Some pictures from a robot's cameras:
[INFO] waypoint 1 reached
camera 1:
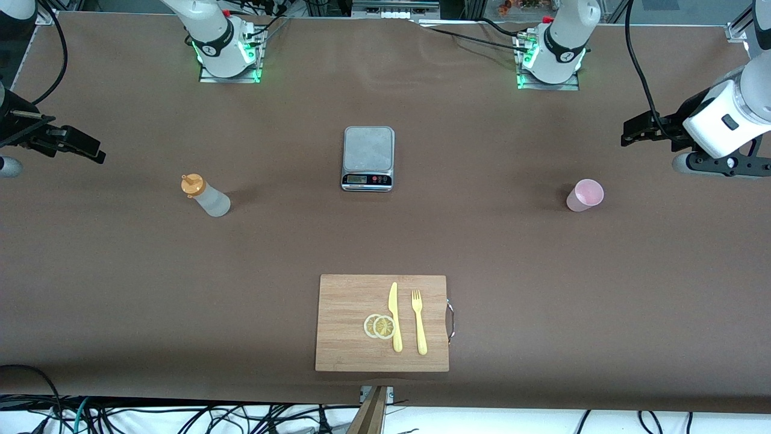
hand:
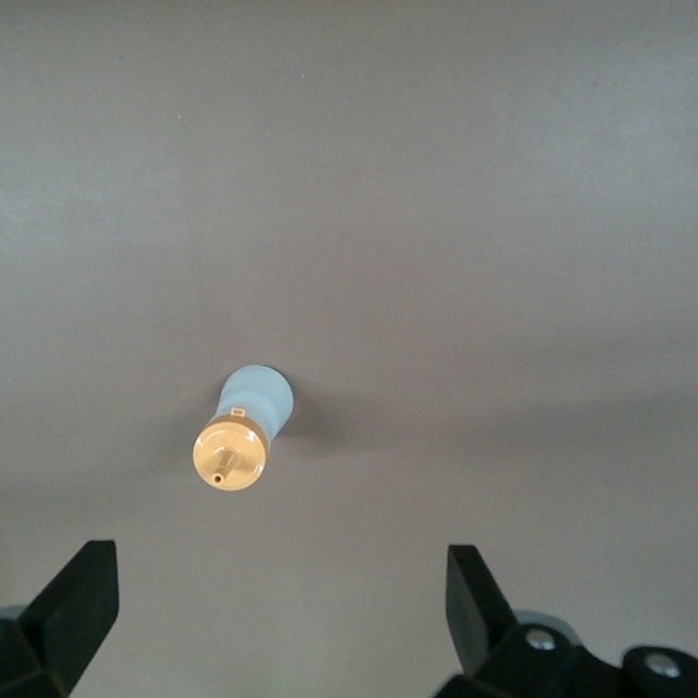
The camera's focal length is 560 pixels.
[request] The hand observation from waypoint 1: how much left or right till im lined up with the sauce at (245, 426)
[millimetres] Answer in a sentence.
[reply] Centering the tool tip on the sauce at (245, 426) calls for a sideways translation of 43 mm to the left.
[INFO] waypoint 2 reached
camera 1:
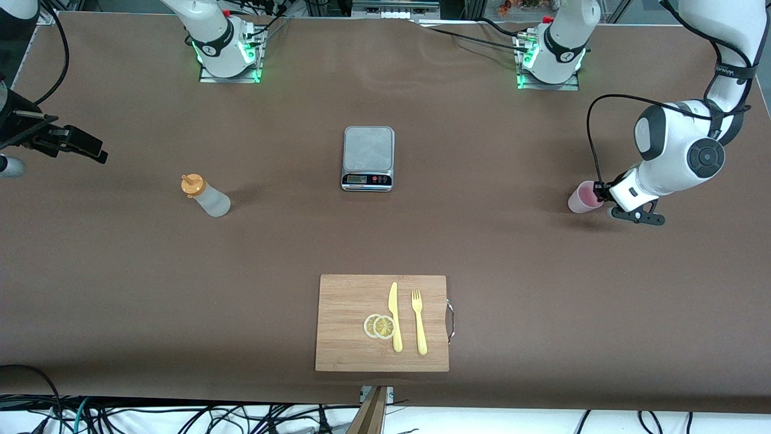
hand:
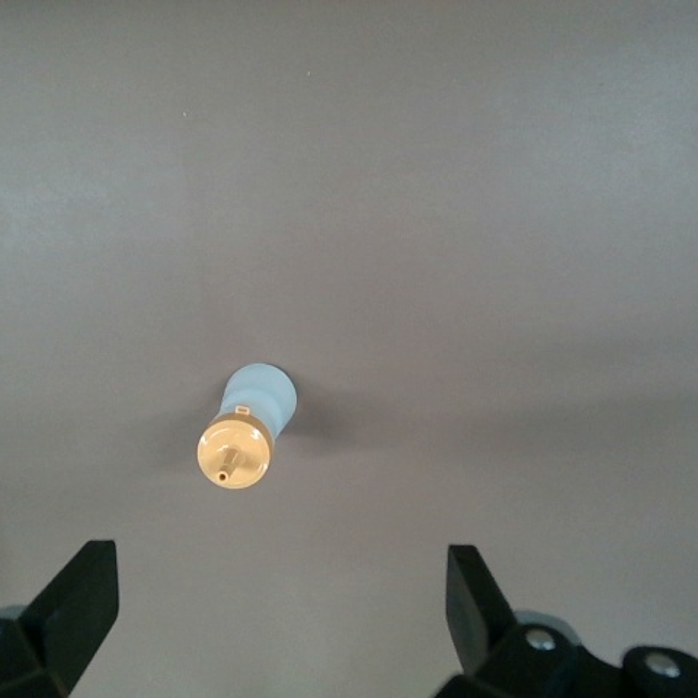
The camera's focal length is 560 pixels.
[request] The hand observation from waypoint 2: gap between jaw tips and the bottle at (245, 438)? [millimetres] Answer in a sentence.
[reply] Distance from the claw tips to the bottle at (245, 438) is estimated at 243 mm.
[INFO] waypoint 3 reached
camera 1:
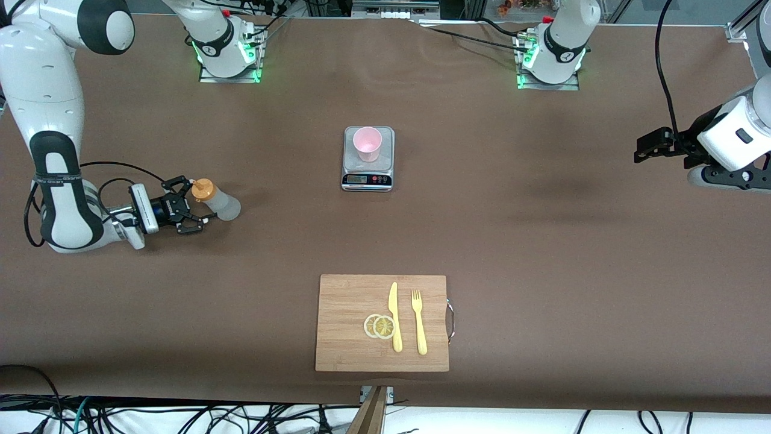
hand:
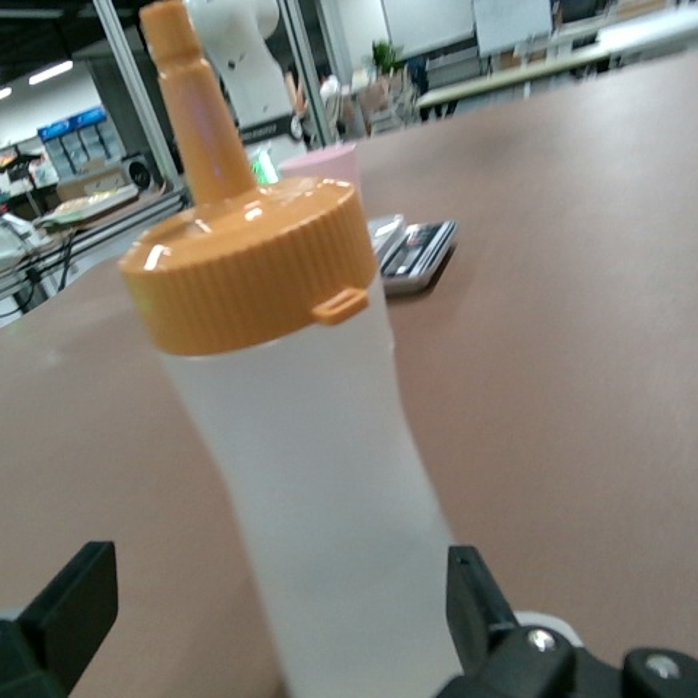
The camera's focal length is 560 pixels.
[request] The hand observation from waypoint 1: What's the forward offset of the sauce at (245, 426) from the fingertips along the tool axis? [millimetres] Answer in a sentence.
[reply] The along-axis distance from the fingertips to the sauce at (245, 426) works out to 239 mm.
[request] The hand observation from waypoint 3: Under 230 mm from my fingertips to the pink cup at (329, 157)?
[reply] no
